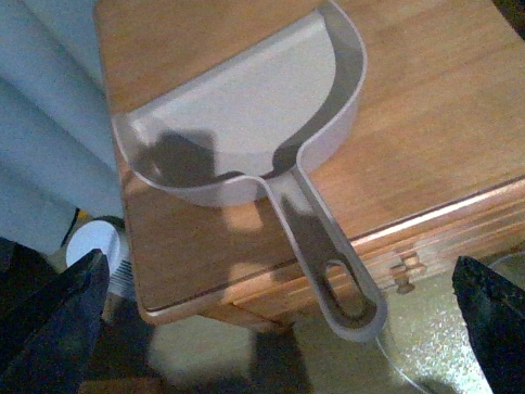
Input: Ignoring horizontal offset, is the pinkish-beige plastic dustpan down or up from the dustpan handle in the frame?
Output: up
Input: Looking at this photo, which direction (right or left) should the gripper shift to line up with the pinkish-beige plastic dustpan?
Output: left
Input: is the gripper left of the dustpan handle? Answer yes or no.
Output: yes
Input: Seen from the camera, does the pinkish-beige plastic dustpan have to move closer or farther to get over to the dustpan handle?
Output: closer
